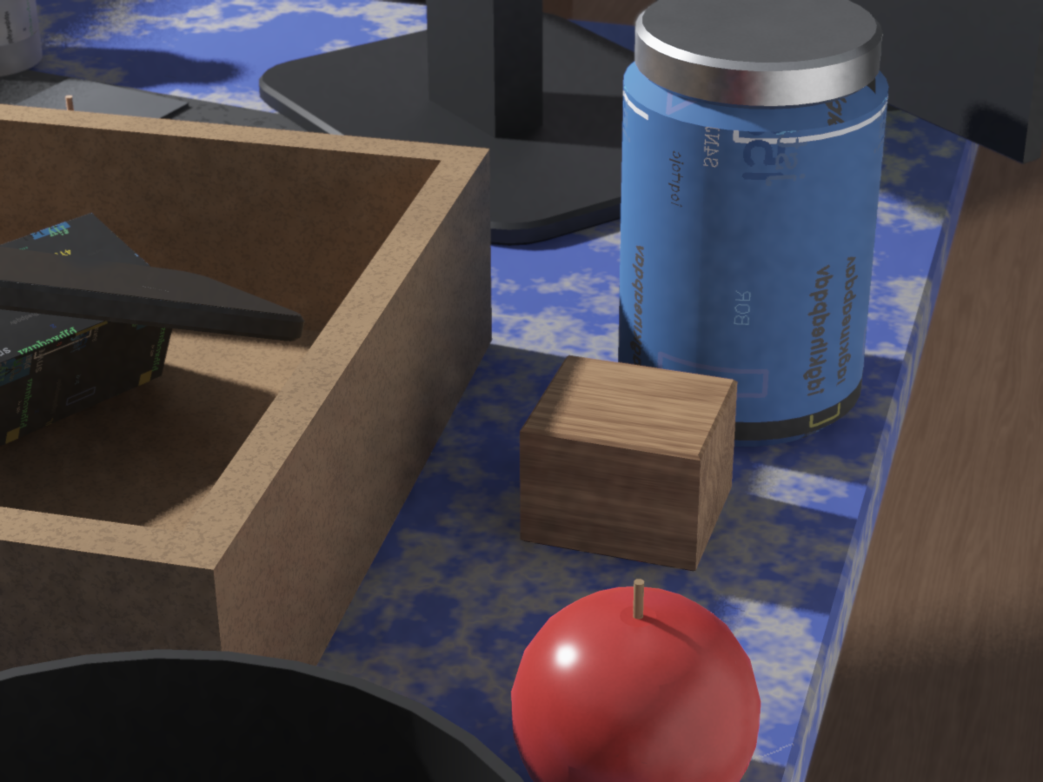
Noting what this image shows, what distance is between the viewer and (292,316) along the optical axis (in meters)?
0.620

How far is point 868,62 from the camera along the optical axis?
2.017ft

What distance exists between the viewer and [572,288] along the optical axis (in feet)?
2.520

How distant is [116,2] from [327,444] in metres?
0.581

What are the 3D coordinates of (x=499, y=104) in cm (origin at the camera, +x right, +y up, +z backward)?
(-1.0, 12.4, -86.6)

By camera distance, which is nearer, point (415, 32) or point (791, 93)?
point (791, 93)

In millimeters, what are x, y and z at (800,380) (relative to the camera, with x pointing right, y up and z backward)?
(91, 4, -651)

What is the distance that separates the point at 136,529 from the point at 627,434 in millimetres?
166

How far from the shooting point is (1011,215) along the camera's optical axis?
246.0 cm

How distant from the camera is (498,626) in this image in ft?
1.906

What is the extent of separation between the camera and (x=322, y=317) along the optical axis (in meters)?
0.727

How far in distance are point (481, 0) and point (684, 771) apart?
456mm

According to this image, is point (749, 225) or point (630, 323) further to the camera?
point (630, 323)

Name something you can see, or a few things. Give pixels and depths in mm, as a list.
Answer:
- monitor (580, 102): 908 mm

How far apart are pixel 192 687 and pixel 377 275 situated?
0.216 meters

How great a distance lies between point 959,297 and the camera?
2.268 m

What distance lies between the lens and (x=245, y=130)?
27.86 inches

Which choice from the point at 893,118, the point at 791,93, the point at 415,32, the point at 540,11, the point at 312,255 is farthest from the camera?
the point at 415,32
